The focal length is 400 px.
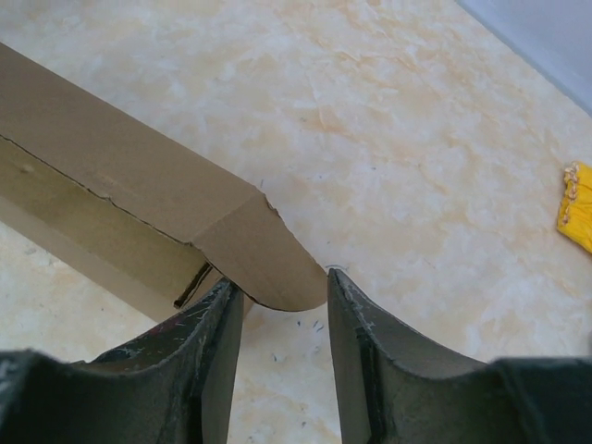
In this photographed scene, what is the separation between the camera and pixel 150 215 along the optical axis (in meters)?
0.131

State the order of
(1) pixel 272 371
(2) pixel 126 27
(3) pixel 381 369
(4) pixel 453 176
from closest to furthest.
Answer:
(3) pixel 381 369 → (1) pixel 272 371 → (4) pixel 453 176 → (2) pixel 126 27

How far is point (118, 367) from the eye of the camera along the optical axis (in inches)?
2.57

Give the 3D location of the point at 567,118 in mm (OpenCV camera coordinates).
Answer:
(299, -113, 436)

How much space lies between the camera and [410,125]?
415 millimetres

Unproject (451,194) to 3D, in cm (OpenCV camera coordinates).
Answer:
(15.2, -2.7, 38.9)

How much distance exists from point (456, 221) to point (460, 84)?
16.6 centimetres

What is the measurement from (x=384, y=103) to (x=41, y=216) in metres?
0.351

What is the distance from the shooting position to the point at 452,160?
404 mm

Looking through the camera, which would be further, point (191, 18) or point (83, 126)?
point (191, 18)

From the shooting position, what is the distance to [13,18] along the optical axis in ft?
1.378

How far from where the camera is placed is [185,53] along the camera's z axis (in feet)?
1.388

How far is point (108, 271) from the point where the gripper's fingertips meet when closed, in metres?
0.073

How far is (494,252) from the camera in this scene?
37.1 cm

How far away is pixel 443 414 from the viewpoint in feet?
0.151

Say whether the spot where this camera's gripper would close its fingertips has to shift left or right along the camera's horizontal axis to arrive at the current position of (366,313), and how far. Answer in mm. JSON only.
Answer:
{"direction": "right", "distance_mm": 22}

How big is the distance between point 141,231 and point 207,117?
26.3cm

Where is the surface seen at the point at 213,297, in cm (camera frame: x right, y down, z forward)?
(-2.4, 2.1, 11.4)

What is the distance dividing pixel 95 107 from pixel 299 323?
0.230 meters

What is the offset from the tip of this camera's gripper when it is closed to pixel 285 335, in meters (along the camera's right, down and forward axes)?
(-0.005, 0.071, 0.179)

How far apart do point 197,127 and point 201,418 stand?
0.348m

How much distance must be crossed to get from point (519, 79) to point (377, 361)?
0.486 metres

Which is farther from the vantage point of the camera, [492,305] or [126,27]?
[126,27]

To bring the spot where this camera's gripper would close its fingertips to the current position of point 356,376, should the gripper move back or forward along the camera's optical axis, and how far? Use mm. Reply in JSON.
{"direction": "back", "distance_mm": 62}

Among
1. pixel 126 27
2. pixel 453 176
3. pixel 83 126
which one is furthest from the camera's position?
pixel 126 27

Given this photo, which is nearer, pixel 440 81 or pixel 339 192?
pixel 339 192

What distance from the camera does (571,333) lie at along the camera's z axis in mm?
349
